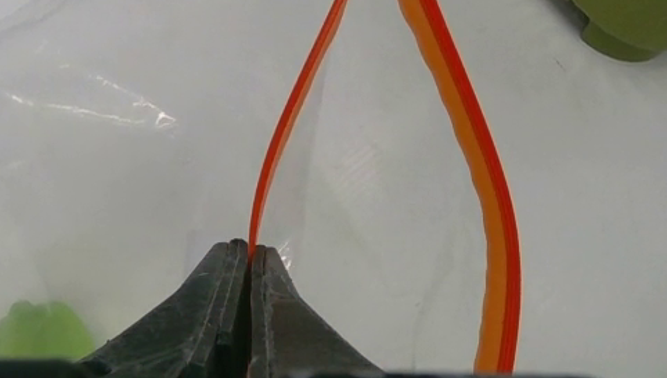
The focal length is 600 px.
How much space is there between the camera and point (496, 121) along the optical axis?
0.46m

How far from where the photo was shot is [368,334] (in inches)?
14.34

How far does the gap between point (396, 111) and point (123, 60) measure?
192 millimetres

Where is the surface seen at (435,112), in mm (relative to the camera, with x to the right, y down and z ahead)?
(72, -55, 444)

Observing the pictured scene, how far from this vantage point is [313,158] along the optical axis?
15.73 inches

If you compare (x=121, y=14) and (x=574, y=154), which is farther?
(x=574, y=154)

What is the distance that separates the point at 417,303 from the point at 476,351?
46 mm

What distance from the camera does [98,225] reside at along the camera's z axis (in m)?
0.34

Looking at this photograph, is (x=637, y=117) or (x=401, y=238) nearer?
(x=401, y=238)

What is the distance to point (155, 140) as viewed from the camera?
0.37 m

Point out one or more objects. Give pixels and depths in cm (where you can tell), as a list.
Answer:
- green slice (39, 328): 29.9 cm
- clear zip-top bag (92, 125)

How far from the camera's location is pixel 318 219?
38.3cm

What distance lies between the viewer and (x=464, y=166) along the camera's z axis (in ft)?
1.42

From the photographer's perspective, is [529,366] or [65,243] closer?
[65,243]

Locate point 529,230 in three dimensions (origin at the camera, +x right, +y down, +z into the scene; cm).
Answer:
(13.3, 2.9, 42.8)

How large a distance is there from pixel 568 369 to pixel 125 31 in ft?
1.19

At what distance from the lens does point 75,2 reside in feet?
1.29

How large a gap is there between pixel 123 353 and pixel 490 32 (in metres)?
0.46
